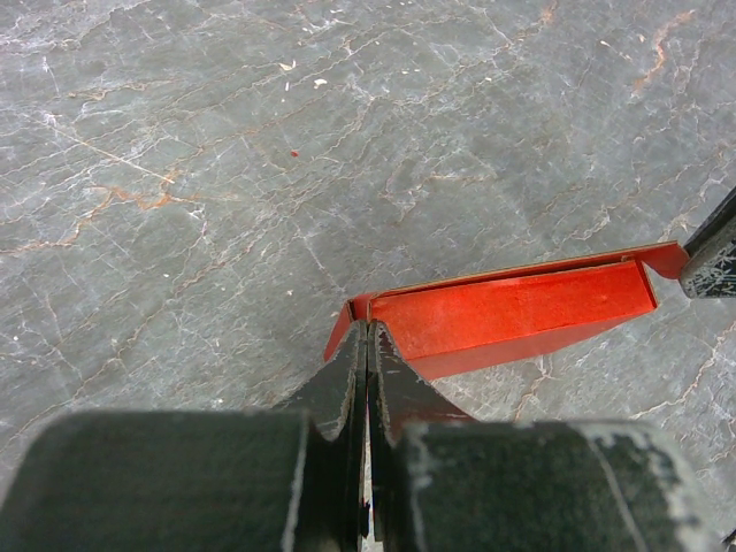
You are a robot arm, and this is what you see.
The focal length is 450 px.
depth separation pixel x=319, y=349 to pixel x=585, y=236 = 2.7 inches.
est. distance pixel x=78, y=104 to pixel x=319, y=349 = 7.9 inches.
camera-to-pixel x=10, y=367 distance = 7.8 inches.
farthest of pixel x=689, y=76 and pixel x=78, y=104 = Pixel x=689, y=76.
